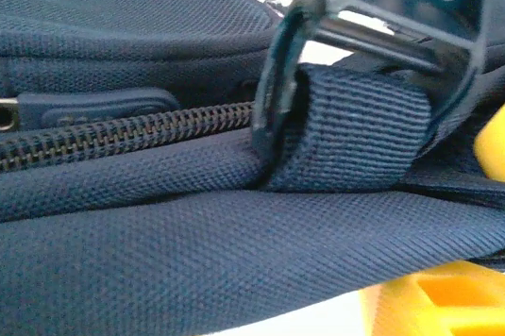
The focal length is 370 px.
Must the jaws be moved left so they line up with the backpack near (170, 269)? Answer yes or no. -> Yes.
